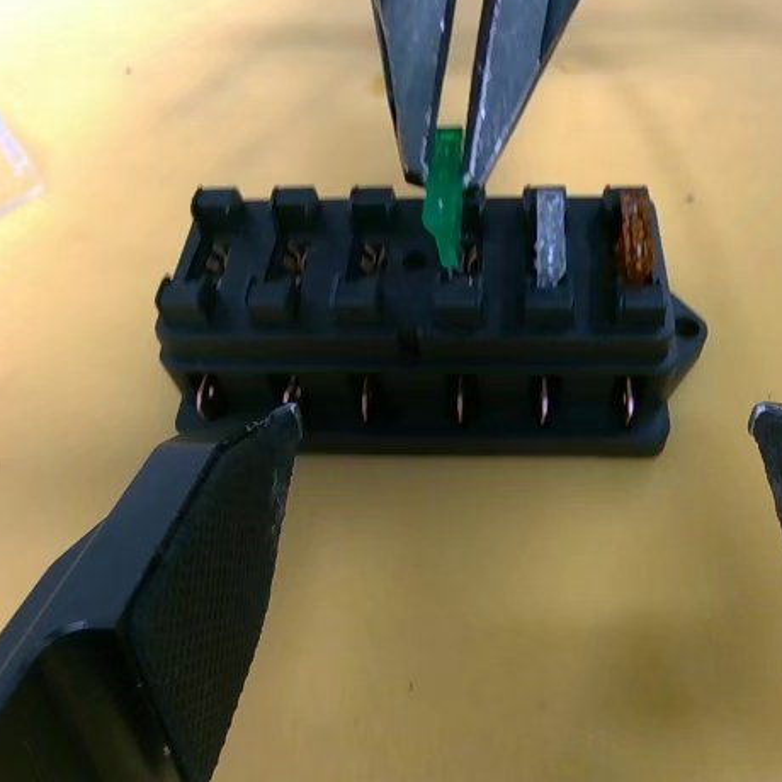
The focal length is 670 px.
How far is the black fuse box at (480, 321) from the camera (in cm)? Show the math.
True size: about 10.3 cm
Edge pixels: (158, 321), (701, 321)
Size in the image = 701 - 158 = 543 px
Distance = focal length * true size / size in the image = 670 * 10.3 / 543 = 12.7 cm
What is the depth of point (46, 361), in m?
0.147
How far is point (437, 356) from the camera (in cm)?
11.6
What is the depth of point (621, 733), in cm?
10.0
